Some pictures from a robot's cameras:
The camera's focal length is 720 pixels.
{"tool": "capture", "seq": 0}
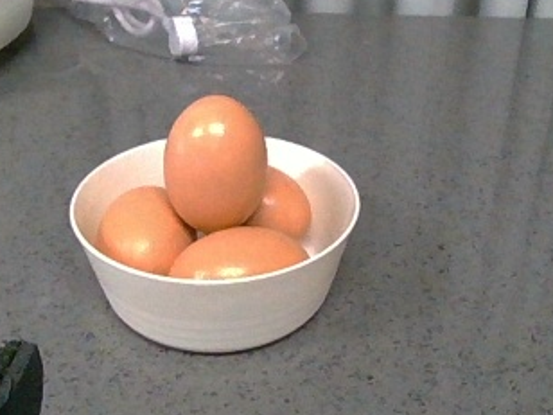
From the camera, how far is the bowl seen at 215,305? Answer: Depth: 25.6cm.
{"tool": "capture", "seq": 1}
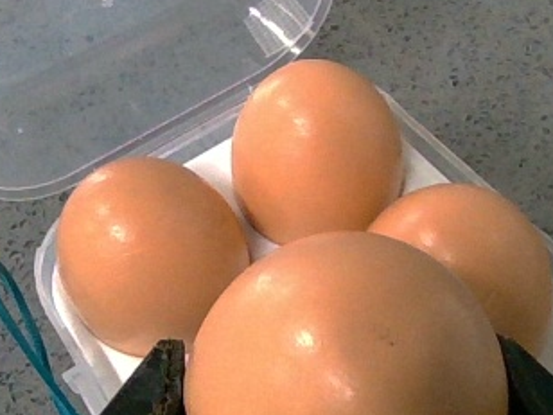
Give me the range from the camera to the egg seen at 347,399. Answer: 7.7cm.
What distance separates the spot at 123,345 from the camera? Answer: I'd estimate 15.5cm.
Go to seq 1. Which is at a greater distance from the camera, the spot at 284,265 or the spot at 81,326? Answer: I think the spot at 81,326.
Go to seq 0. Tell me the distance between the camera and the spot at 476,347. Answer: Depth: 29.1cm.
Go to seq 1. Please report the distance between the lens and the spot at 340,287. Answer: I'd estimate 8.2cm.
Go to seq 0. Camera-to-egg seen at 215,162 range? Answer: 27.7cm, roughly.
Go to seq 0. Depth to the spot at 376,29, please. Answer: I'd estimate 66.1cm.
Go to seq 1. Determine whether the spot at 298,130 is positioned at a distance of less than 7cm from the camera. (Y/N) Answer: N
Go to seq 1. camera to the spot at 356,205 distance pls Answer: It's 16.3cm away.
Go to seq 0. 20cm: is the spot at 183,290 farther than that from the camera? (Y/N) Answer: Y
